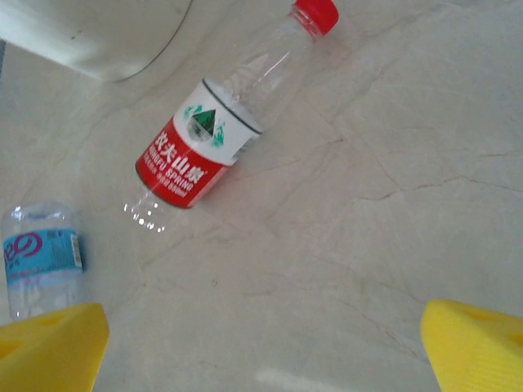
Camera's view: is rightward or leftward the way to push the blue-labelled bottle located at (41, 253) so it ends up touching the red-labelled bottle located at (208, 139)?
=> rightward
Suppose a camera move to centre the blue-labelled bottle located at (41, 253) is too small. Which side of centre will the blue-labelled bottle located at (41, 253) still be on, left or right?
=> left
